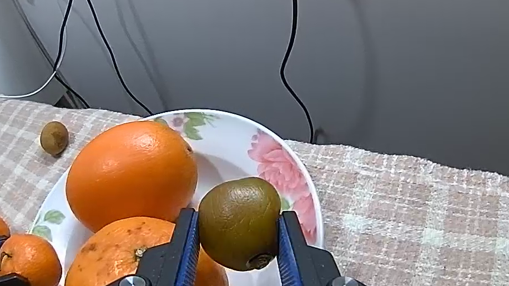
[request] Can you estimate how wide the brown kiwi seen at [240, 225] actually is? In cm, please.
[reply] ~2.7 cm.
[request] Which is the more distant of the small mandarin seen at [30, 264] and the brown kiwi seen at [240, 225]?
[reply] The small mandarin.
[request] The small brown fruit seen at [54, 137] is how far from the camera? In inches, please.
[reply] ~10.9 in.
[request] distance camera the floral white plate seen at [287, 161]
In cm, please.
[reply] ~17.9 cm.
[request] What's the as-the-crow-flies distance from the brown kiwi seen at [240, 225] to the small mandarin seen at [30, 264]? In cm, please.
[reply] ~11.2 cm.
